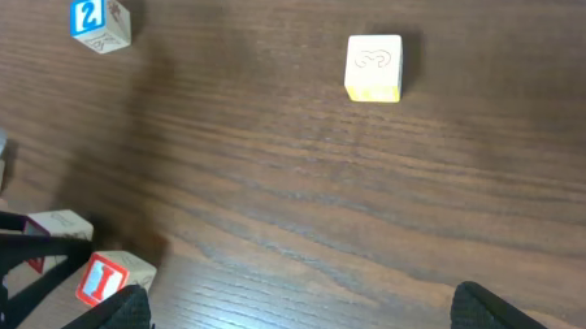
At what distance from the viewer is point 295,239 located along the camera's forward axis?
26.0 cm

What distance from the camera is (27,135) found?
0.335 m

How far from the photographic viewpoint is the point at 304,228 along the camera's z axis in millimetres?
260

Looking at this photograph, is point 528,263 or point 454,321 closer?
point 454,321

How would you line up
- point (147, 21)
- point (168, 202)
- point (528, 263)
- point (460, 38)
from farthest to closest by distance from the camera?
point (147, 21) > point (168, 202) > point (460, 38) > point (528, 263)

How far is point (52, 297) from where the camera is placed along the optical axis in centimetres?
30.1

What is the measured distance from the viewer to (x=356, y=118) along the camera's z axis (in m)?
0.263

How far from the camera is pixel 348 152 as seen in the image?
26.1cm

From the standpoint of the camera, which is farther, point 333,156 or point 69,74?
point 69,74

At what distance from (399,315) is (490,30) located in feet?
0.576

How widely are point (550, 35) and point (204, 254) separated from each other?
24.7 centimetres

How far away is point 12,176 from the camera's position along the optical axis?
1.088ft

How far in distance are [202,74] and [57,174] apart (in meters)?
0.136

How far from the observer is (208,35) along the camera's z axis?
0.305 meters

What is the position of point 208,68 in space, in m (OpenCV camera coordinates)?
(-0.060, -0.068, 0.300)

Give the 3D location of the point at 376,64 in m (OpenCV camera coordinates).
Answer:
(0.047, -0.056, 0.235)

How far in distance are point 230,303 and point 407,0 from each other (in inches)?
8.75

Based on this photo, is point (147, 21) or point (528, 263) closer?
point (528, 263)

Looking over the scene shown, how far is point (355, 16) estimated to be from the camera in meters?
0.276

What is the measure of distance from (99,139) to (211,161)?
0.313 feet

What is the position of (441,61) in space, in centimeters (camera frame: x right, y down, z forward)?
(9.0, -6.2, 25.5)

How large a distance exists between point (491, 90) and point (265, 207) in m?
0.153

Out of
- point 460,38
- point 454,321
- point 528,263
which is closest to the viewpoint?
point 454,321
